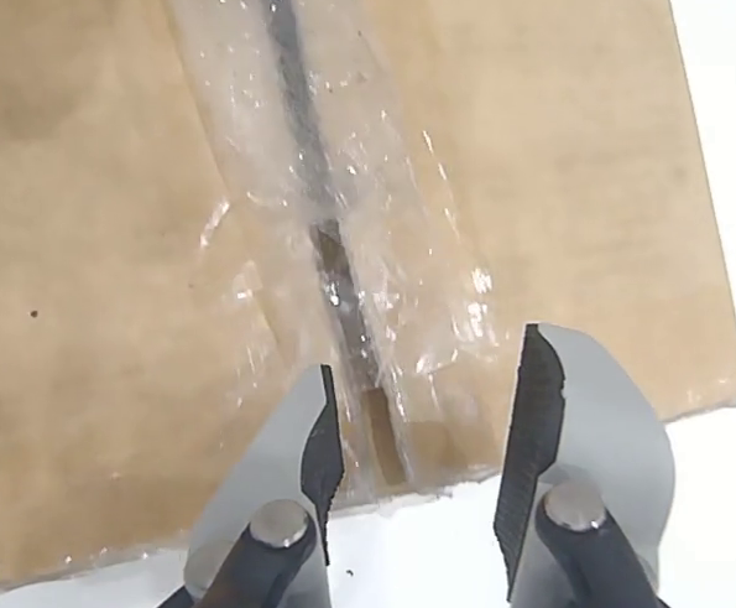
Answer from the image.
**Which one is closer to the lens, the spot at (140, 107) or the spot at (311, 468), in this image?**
The spot at (311, 468)

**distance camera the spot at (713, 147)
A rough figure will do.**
371 mm

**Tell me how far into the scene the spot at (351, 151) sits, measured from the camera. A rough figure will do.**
161 mm

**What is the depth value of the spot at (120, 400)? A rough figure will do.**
146 mm

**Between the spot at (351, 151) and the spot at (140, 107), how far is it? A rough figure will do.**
52 mm

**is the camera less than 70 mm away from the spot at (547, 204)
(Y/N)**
N

